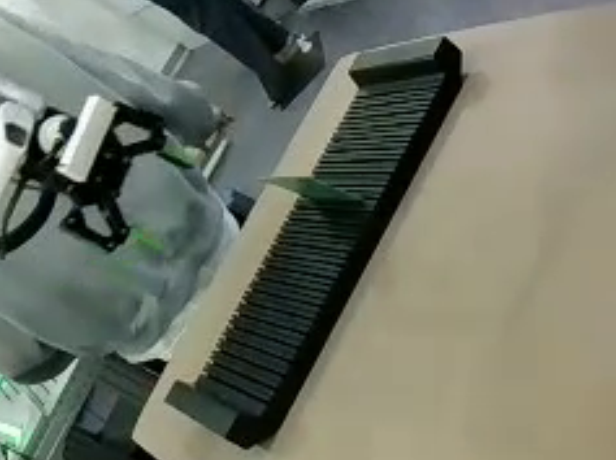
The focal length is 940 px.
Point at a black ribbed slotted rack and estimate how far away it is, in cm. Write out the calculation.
Location: (282, 326)
Endpoints: (211, 431), (433, 40)
Apparent size = √((433 − 211)² + (431 − 40)²) = 450 px
True size ≈ 48.0 cm
Distance from the camera = focal length × true size / apparent size = 940 × 48.0 / 450 = 100.3 cm
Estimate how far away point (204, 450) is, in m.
1.020
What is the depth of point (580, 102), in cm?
80.8
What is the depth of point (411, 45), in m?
1.024
